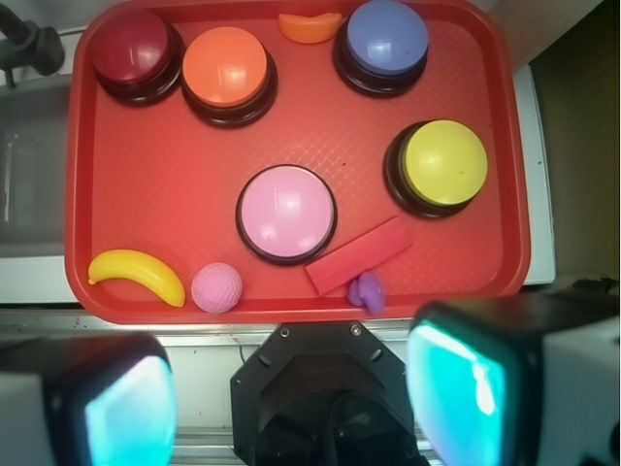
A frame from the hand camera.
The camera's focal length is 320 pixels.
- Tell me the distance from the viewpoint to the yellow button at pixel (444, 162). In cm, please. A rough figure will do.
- Around 25 cm
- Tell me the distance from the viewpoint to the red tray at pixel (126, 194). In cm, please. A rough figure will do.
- Around 28 cm
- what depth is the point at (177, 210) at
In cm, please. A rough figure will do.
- Around 29 cm
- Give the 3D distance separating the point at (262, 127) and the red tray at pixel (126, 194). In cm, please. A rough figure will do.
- Around 14 cm
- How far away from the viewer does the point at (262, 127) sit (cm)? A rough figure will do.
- Around 29 cm
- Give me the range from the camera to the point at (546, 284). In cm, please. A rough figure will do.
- Around 30 cm
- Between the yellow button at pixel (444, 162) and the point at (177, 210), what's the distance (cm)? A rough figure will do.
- Around 23 cm
